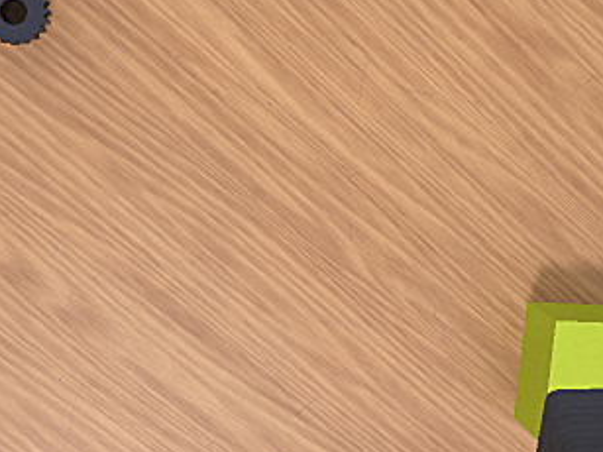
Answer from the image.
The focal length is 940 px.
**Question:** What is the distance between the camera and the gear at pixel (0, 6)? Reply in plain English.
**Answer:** From the lens, the gear at pixel (0, 6) is about 35cm away.

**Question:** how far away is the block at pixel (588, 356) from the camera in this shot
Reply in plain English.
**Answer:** Along the camera's viewing axis, the block at pixel (588, 356) is 41cm out.

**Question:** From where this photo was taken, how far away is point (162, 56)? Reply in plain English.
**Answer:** The camera sees point (162, 56) at a depth of 38cm.

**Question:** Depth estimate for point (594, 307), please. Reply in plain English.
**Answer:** The depth of point (594, 307) is 43cm.

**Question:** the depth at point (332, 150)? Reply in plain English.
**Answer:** The camera is separated from point (332, 150) by 40cm.

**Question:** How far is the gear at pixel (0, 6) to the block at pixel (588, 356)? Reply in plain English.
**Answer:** The straight-line distance between the gear at pixel (0, 6) and the block at pixel (588, 356) is 28cm.

